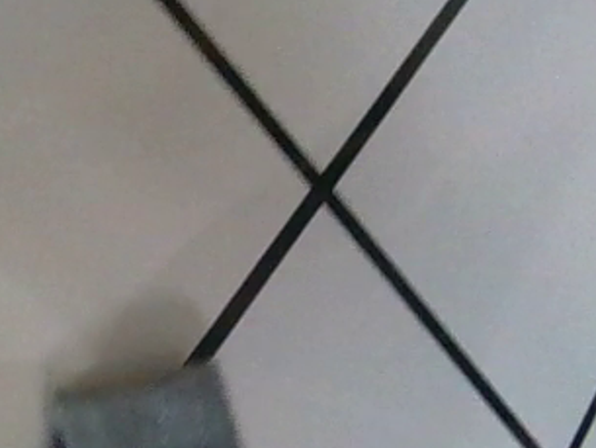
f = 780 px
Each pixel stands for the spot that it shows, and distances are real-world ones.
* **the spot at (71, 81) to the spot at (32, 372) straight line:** 5 centimetres.
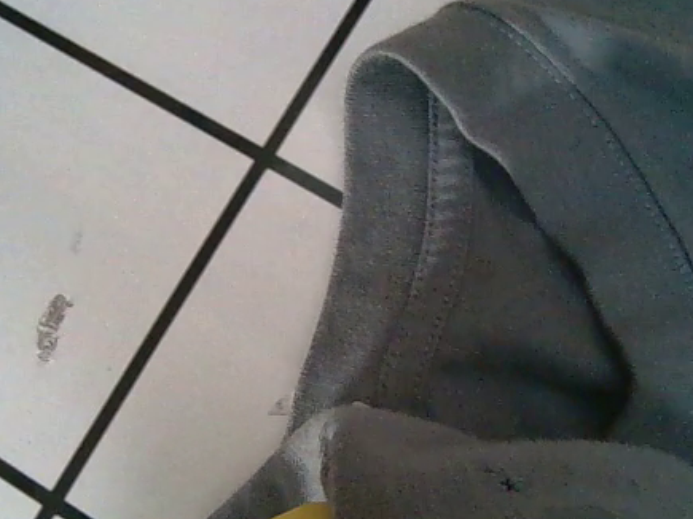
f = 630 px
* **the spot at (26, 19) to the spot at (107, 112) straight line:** 4 centimetres.
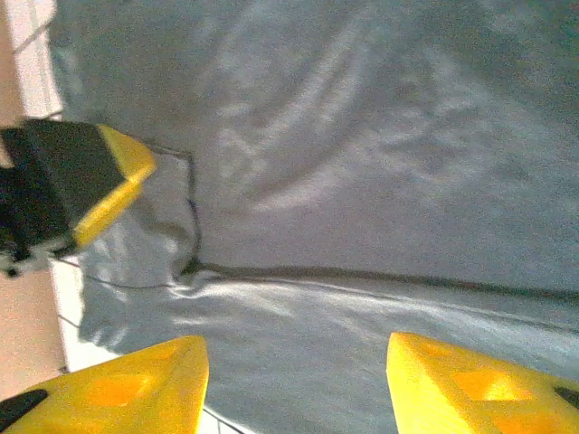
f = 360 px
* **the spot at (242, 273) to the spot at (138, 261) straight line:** 15 centimetres.
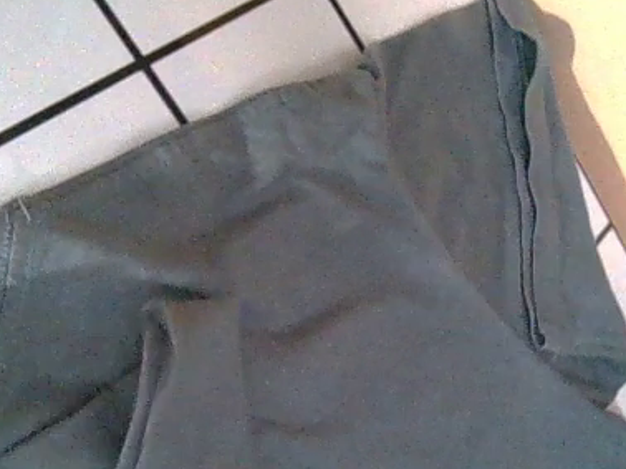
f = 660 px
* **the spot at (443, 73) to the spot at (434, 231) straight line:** 8 centimetres.
